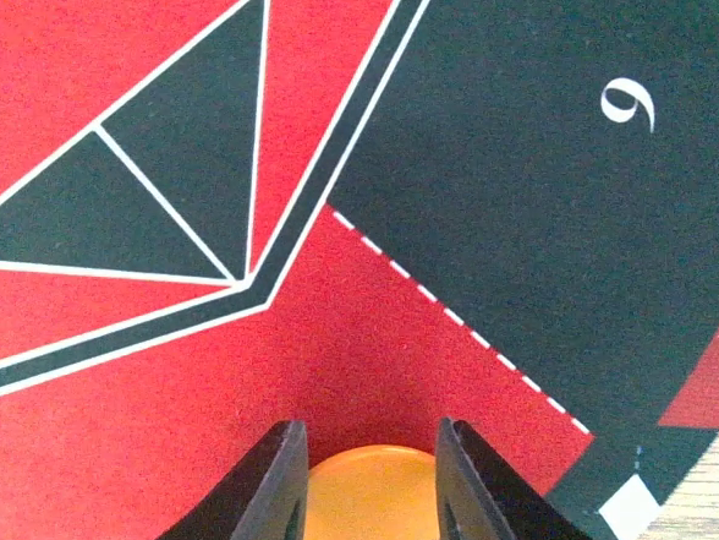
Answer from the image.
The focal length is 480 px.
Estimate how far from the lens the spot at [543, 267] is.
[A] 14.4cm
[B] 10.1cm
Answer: [B]
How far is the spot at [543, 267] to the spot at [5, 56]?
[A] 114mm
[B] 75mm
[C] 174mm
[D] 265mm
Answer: [A]
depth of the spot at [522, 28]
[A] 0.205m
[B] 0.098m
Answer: [B]
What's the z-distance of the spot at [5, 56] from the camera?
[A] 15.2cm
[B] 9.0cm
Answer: [B]
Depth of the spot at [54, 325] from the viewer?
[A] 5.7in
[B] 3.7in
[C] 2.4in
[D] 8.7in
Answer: [B]
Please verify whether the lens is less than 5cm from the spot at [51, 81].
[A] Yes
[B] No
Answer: [B]
